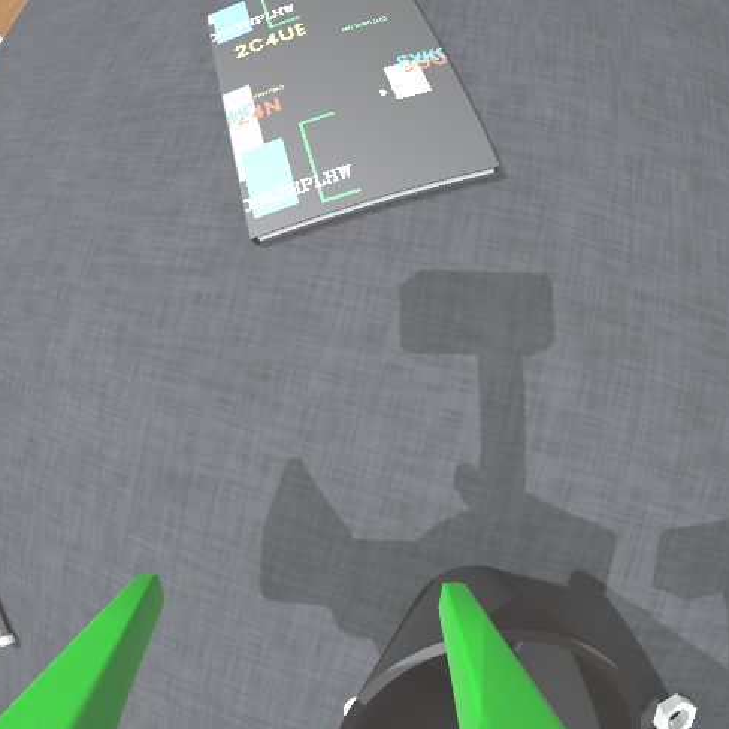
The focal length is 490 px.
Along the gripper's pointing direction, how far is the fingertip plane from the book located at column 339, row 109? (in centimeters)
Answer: roughly 18.2 centimeters
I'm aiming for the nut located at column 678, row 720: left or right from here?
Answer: right
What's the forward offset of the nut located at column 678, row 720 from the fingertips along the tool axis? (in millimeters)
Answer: roughly 26 millimeters
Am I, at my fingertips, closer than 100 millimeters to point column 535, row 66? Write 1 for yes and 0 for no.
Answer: 0
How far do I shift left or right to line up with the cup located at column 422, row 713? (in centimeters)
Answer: 4.2 centimeters right
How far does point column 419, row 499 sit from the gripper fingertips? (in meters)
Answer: roughly 0.120 meters
